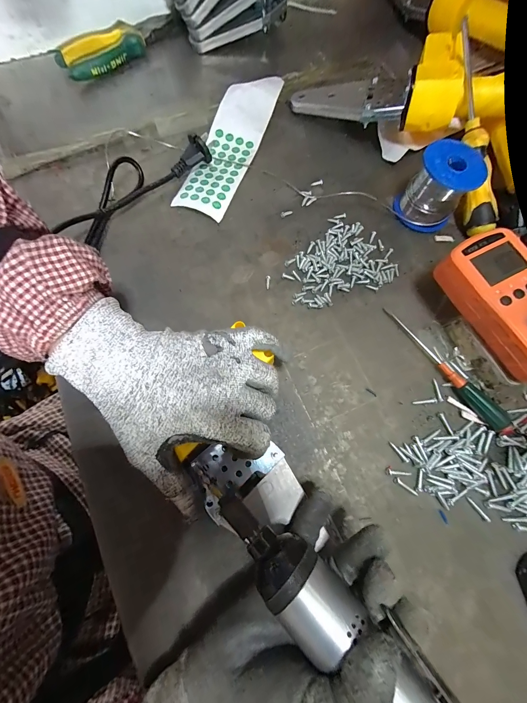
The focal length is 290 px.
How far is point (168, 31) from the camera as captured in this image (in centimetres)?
39.9

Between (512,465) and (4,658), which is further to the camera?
(512,465)

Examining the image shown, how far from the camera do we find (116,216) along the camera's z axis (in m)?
0.316

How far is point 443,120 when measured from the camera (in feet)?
1.061

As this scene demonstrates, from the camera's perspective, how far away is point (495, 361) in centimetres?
25.8

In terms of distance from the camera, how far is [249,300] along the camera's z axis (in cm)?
29.9

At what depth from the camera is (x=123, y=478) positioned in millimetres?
257

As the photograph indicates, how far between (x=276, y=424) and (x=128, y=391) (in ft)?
0.432

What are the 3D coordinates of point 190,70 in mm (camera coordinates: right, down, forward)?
(-99, -382, 397)

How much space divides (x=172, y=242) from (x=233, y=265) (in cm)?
7.1

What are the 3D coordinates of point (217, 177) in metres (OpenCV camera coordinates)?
(-0.053, -0.199, 0.333)

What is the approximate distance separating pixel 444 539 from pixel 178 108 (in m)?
0.539

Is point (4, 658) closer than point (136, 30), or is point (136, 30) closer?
point (4, 658)

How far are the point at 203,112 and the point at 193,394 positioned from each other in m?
0.372

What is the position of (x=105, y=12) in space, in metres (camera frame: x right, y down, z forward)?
(-0.202, -0.433, 0.373)

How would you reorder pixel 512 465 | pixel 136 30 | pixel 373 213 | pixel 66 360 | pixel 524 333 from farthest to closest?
1. pixel 136 30
2. pixel 373 213
3. pixel 512 465
4. pixel 524 333
5. pixel 66 360

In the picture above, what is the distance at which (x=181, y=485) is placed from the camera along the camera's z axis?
0.203 m

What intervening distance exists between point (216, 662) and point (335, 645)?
0.235ft

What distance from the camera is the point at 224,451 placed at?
231 millimetres

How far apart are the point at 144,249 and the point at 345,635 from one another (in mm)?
346

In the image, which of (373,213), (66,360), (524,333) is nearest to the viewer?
(66,360)

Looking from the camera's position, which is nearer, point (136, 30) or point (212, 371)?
point (212, 371)

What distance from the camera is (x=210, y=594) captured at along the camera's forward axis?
0.744 feet
